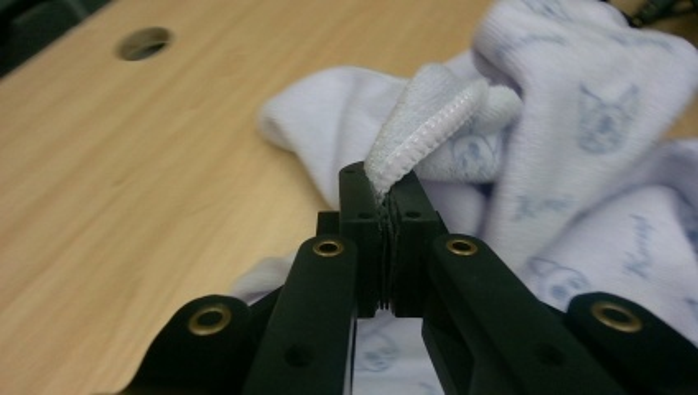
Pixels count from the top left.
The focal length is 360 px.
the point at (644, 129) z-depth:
13.5cm
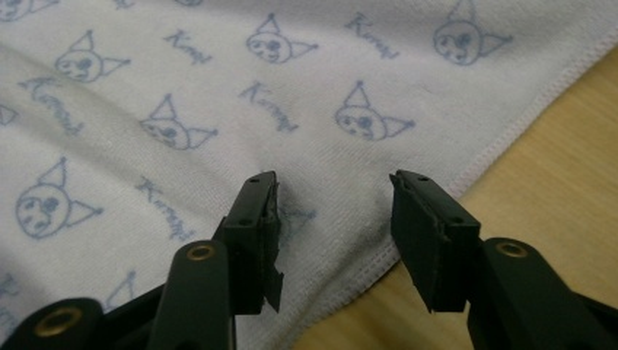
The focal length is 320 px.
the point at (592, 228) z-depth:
12.1cm
